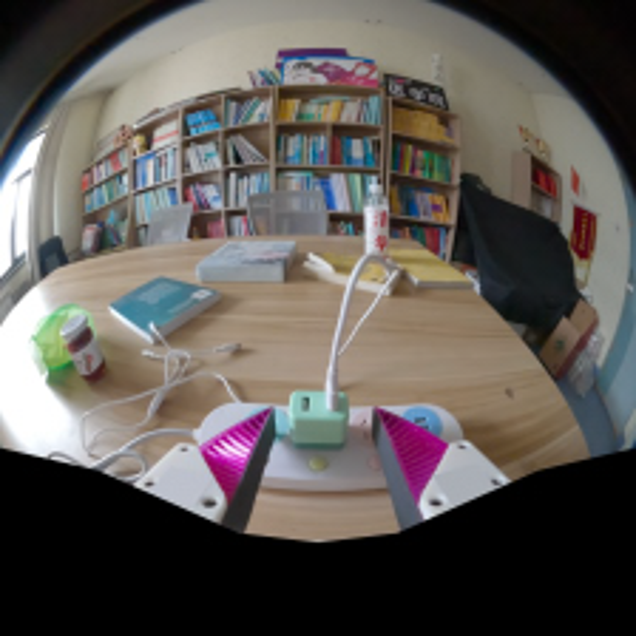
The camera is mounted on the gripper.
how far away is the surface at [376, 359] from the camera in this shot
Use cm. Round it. 32 cm.
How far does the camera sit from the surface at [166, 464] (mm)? 76 mm.
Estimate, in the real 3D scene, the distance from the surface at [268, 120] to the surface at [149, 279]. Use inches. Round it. 60 in.
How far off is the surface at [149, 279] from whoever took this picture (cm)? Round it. 58 cm.
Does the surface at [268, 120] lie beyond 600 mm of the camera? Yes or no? Yes.
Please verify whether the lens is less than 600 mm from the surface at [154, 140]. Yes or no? No.
